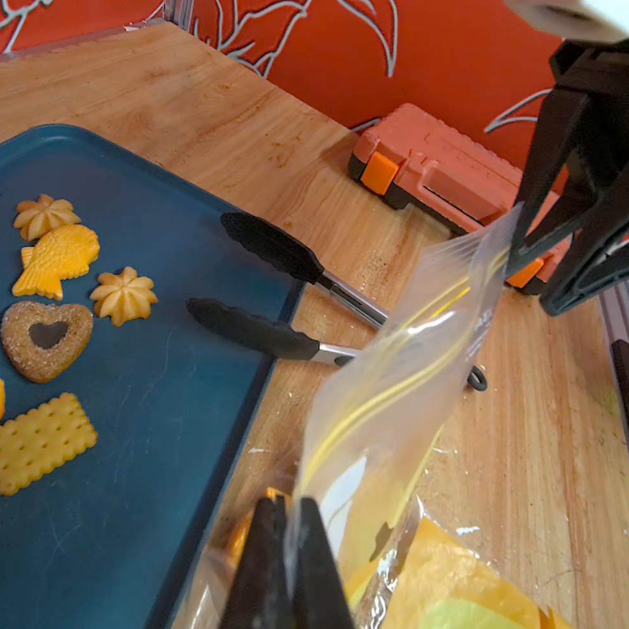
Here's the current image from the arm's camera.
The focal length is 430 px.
Would a small rightward shift of the gripper, as seen by the wrist camera, take it toward or away from the brown heart cookie? Answer: away from
If the image were rotated 180 degrees, which side would the brown heart cookie be on, right or left? Answer: right
